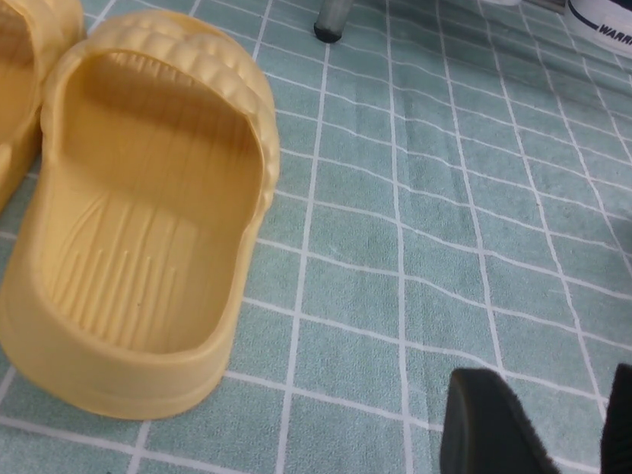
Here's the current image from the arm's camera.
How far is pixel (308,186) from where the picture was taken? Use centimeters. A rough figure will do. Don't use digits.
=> thirty-four centimetres
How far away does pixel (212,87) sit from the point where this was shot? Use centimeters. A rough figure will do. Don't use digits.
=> twenty-eight centimetres
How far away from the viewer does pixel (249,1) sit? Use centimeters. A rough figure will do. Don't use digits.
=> forty-seven centimetres
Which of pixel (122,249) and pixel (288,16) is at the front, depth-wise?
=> pixel (122,249)
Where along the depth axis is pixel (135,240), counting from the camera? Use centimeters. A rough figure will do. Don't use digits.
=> twenty-six centimetres
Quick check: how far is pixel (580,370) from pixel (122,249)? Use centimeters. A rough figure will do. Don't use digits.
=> twenty centimetres
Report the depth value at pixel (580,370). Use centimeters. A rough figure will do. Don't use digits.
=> thirty-one centimetres
